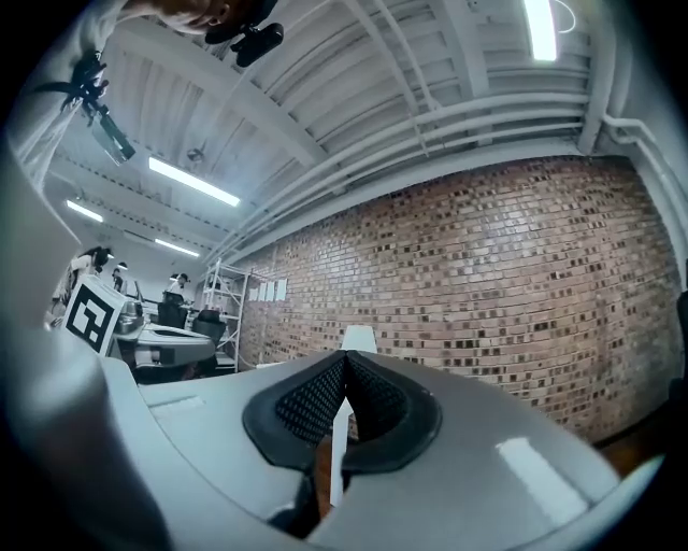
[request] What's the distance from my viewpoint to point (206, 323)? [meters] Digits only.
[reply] 1.718
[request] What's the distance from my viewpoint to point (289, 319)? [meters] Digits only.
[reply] 1.871
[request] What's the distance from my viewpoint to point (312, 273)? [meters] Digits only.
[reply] 1.841
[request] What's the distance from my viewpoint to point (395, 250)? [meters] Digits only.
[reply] 1.338
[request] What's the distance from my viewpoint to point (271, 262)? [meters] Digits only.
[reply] 2.489
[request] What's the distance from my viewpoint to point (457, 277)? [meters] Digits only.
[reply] 1.005
